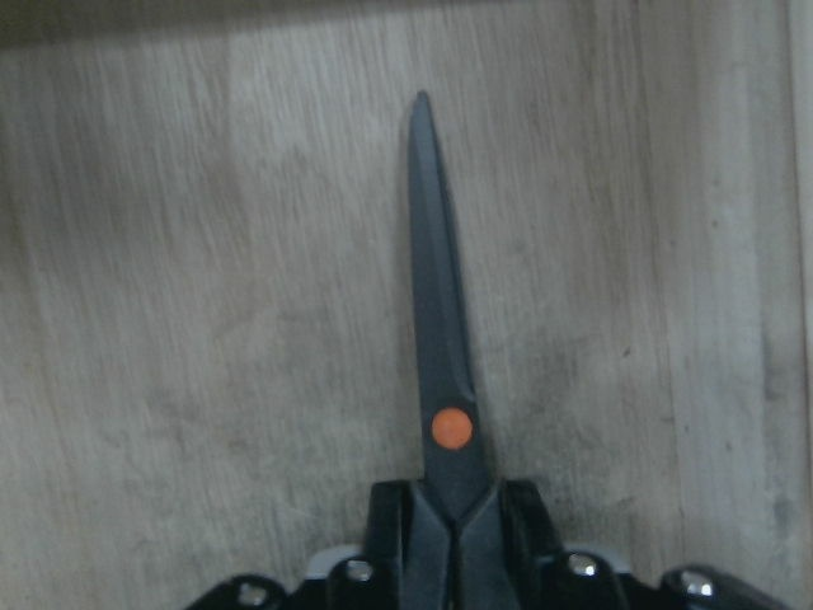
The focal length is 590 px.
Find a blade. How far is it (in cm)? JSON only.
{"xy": [459, 482], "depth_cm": 14.6}
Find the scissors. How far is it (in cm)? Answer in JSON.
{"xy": [461, 539], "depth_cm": 14.5}
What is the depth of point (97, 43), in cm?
13.3
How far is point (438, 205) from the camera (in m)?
0.140
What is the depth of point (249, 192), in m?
0.140
